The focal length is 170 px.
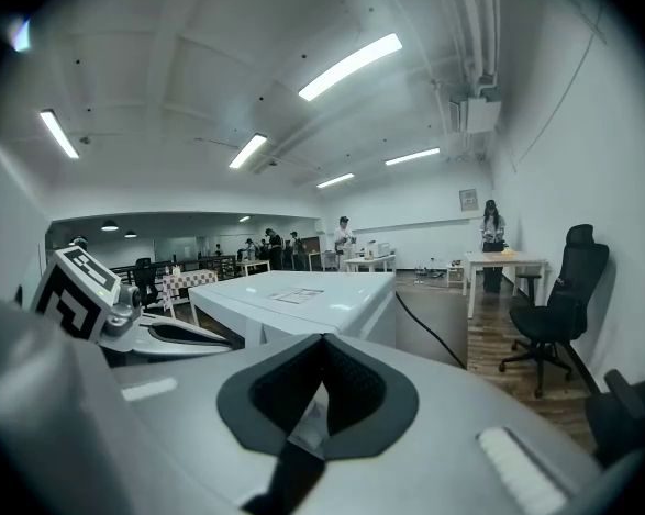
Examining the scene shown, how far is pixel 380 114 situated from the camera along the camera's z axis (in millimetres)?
2431

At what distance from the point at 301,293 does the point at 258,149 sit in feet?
14.342

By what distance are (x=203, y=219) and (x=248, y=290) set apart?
5.718 meters

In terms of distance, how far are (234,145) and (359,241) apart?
4.573 metres

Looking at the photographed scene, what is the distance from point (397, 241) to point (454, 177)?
2.449 meters

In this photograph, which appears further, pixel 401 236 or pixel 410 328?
pixel 401 236

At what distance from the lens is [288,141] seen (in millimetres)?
3240

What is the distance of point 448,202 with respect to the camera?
3681mm

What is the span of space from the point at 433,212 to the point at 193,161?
20.808ft

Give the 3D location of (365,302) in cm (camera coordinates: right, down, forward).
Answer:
(5.5, 5.8, 20.5)

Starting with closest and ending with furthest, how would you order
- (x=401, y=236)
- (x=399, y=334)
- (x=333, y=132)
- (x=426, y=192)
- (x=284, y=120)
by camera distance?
(x=399, y=334) < (x=284, y=120) < (x=333, y=132) < (x=426, y=192) < (x=401, y=236)

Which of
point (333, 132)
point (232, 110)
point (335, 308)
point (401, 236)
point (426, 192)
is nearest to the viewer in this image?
point (335, 308)

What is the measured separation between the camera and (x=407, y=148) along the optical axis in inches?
135.76

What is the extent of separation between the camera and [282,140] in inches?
125.94

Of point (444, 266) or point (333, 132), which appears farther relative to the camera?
point (444, 266)

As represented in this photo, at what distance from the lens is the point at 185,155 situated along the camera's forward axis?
9.375 feet

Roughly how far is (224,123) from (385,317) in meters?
4.003

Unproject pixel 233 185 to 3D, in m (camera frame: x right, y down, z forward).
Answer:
(-2.380, -1.922, 3.919)

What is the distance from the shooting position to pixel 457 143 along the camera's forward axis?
8.736 ft

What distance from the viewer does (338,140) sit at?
3.279 metres

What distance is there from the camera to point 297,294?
0.858 ft

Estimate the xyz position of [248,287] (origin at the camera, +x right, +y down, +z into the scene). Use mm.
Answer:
(-162, 66, 347)

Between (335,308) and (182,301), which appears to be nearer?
(335,308)
